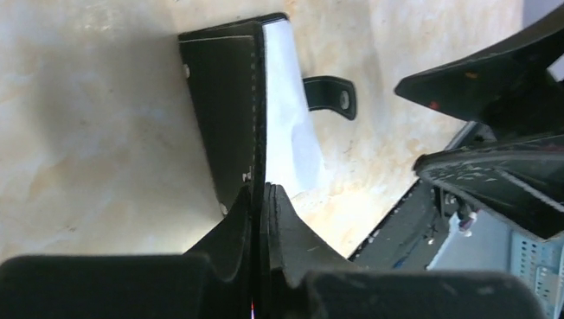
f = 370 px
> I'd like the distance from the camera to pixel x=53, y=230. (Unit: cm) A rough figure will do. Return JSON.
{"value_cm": 14}
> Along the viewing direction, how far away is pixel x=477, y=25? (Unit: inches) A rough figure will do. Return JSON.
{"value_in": 17}
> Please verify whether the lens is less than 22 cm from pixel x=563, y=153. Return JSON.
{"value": true}
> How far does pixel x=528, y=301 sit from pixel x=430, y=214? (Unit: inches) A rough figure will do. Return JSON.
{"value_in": 17}
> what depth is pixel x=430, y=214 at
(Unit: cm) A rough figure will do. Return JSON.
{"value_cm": 43}
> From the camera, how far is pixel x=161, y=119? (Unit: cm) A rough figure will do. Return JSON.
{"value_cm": 17}
